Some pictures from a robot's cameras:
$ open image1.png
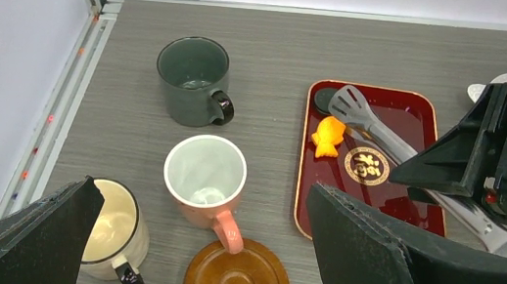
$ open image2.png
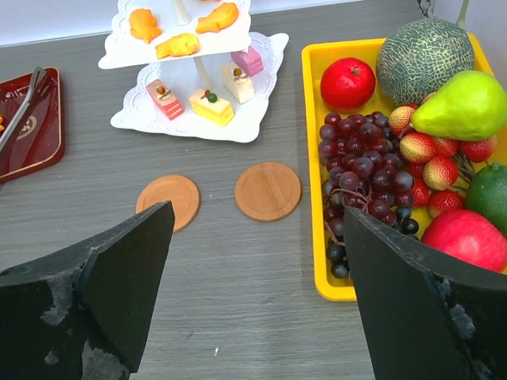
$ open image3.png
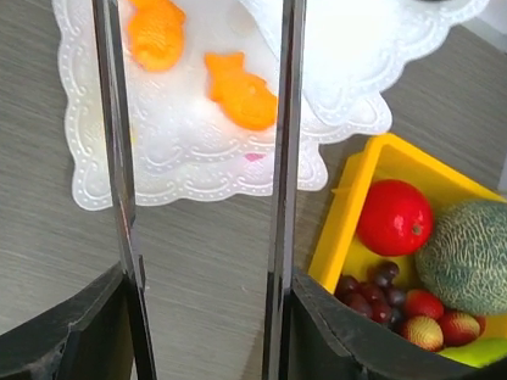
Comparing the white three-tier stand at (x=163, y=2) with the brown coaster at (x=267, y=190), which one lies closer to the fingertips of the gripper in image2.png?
the brown coaster
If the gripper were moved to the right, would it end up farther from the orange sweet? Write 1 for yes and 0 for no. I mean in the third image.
1
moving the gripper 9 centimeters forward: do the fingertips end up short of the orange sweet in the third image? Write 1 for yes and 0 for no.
1
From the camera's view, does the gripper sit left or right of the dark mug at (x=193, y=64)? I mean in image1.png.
right
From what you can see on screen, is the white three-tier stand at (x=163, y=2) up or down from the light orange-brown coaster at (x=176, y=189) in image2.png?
up
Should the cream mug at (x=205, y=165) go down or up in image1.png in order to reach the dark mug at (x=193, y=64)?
up
